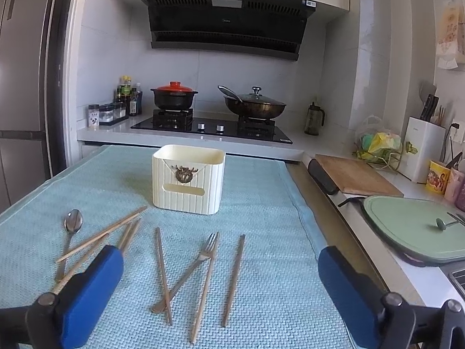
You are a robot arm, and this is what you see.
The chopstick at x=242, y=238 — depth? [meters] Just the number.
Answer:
0.499
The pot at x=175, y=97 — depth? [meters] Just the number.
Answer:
1.185
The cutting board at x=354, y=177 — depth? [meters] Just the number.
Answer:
0.674
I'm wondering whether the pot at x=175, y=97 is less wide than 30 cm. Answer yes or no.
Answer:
Yes
